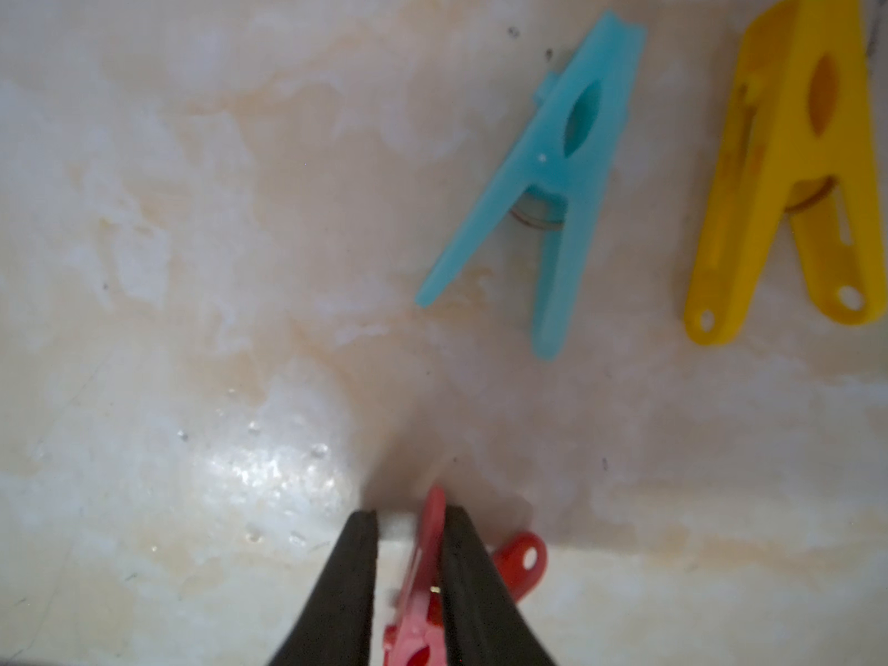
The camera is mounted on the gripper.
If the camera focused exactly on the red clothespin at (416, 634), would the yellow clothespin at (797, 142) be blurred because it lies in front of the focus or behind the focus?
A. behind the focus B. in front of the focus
B
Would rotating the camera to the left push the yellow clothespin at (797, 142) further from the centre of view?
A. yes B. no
A
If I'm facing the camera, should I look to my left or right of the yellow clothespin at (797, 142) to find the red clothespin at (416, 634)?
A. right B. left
A
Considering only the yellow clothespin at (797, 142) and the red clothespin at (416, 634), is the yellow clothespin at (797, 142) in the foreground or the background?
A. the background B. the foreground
B
